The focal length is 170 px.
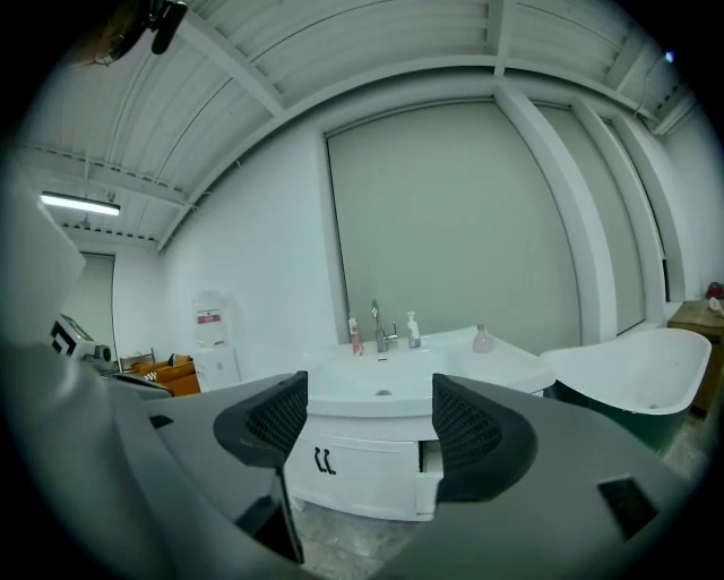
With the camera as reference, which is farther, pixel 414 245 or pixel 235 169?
pixel 235 169

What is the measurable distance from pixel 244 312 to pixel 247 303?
3.24 inches

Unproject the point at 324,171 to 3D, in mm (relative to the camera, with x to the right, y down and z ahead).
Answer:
(-296, -892, 1131)

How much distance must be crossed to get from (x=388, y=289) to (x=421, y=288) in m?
0.195

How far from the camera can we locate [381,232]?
1054 millimetres

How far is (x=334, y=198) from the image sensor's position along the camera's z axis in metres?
1.179

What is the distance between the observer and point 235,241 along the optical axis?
4.265 ft

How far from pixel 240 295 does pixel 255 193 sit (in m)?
0.904

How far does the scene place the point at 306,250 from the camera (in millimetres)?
1030

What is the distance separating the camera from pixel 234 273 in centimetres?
128.1

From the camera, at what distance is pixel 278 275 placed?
1097 mm

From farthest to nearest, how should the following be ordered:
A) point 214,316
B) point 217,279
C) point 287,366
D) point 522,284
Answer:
point 217,279 > point 214,316 > point 287,366 > point 522,284

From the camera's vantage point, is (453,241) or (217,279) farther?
(217,279)

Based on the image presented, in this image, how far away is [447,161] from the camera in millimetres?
928

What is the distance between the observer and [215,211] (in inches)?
59.41

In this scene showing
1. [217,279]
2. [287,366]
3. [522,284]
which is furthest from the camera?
[217,279]

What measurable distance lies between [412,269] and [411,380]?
0.605 metres

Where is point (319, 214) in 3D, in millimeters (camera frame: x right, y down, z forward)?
(-275, -472, 1012)

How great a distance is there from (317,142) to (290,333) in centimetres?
147.4

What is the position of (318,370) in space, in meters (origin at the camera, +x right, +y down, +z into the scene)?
(-0.213, 0.390, 0.757)

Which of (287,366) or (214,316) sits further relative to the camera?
(214,316)

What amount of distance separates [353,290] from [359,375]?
0.526 metres

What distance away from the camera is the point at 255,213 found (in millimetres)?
1226
